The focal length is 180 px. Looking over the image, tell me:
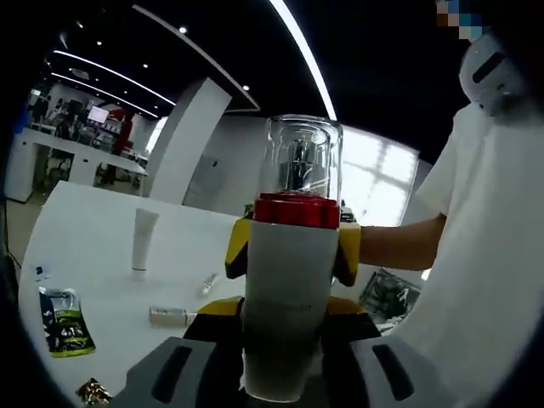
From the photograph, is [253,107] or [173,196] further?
[253,107]

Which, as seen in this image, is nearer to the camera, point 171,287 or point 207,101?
point 171,287

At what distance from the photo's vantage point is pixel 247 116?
3.342 meters

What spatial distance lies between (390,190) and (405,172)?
39.8cm

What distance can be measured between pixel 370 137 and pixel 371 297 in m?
2.321

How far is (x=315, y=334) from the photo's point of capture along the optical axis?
76mm

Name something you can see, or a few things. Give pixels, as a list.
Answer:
- white table (93, 246)

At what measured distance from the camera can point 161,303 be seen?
1.025ft

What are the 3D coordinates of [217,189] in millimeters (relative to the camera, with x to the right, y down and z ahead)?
(-1228, -493, 3334)

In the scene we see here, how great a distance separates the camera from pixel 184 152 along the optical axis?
8.076ft

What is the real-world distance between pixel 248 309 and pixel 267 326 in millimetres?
13

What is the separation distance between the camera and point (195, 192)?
3349mm

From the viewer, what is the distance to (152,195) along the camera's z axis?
229.5 centimetres

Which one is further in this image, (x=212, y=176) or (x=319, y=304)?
(x=212, y=176)

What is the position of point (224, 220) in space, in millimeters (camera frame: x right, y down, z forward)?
(-451, 43, 1418)

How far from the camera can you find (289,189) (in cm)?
7.8

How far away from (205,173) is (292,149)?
11.984ft

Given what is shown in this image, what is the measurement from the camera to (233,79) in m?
2.243
